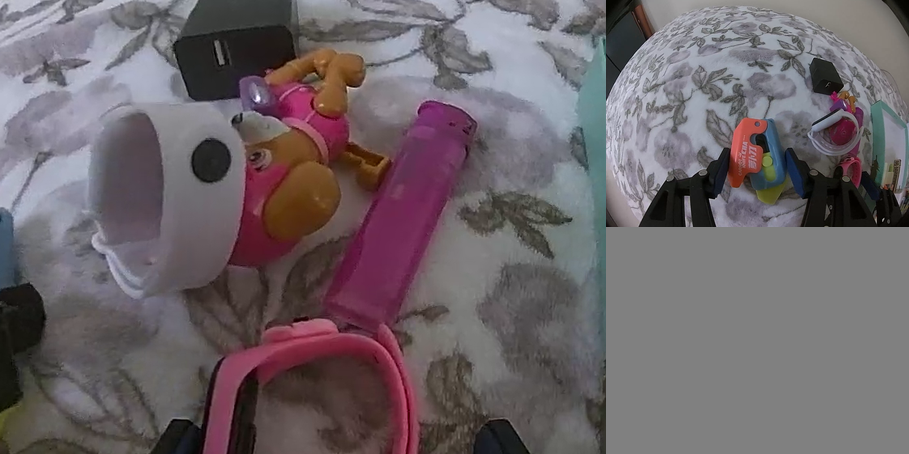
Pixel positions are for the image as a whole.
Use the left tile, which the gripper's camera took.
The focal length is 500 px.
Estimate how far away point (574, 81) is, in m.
0.173
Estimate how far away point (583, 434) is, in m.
0.119
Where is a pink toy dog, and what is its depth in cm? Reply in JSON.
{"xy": [294, 178], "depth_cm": 12.0}
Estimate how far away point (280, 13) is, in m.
0.154
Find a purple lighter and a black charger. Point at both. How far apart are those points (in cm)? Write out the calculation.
Purple lighter: pixel (399, 228), depth ≈ 13.8 cm
Black charger: pixel (234, 36), depth ≈ 15.2 cm
Offset across the image ≈ 8.8 cm
Depth offset = 15.2 - 13.8 = 1.4 cm
Distance = √(offset across the image² + depth offset²) = √(8.8² + 1.4²) = 8.9 cm
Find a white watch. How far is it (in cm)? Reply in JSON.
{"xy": [171, 203], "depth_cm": 10.5}
